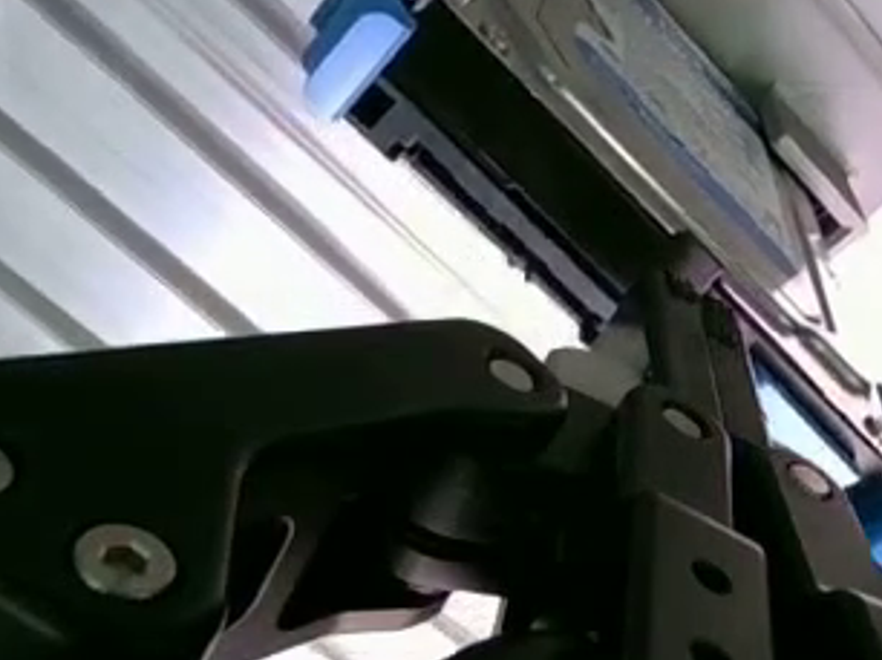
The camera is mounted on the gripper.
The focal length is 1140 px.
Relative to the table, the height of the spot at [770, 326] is 15.2 cm.
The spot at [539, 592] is 22.3 cm above the table.
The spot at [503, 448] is 21.5 cm above the table.
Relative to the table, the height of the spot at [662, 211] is 15.3 cm.
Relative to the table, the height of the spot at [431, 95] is 15.5 cm.
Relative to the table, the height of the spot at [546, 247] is 15.4 cm.
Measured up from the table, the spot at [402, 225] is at 0.0 cm.
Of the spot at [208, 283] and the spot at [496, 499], the spot at [208, 283] is lower.
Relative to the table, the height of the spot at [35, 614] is 25.6 cm.
